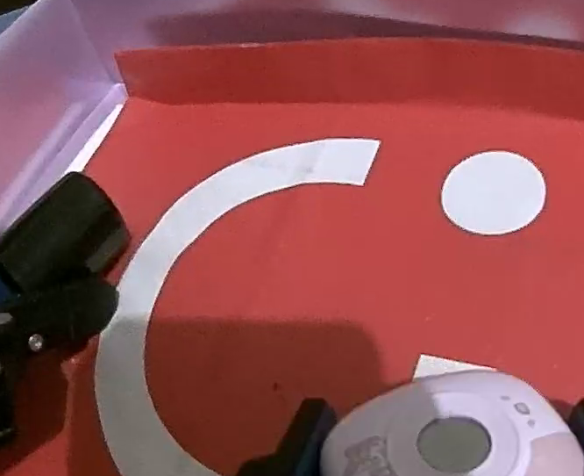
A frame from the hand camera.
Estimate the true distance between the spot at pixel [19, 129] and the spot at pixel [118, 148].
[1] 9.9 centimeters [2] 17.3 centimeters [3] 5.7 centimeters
3
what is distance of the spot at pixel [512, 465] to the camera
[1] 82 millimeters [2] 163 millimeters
1
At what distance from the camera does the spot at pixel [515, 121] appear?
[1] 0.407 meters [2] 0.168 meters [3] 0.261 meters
2
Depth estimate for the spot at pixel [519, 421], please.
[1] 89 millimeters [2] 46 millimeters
1
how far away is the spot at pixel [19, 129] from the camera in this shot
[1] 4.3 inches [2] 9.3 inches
2
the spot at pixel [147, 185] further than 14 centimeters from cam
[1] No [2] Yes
2
